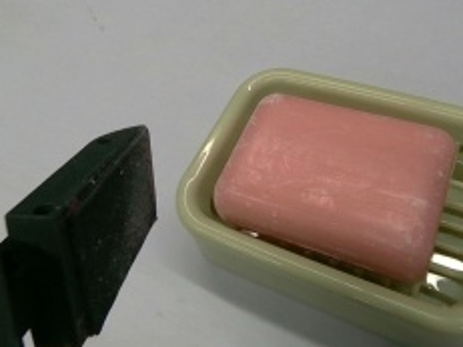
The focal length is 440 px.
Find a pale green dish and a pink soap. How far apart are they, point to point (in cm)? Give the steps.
Pale green dish: at (435, 315), depth ≈ 13.0 cm
Pink soap: at (331, 183), depth ≈ 14.7 cm
Offset in the image plane ≈ 4.8 cm
Depth offset = 14.7 - 13.0 = 1.7 cm
Total distance = √(offset in the image plane² + depth offset²) = √(4.8² + 1.7²) = 5.1 cm
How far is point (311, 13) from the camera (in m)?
0.265
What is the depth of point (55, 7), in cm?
31.6
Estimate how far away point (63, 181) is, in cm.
7.2
